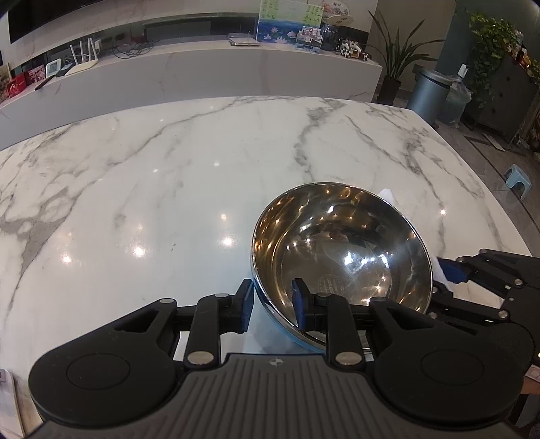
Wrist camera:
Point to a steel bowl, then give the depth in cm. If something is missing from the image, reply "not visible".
(341,256), 17.9cm
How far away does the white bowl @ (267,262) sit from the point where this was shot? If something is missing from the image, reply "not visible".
not visible
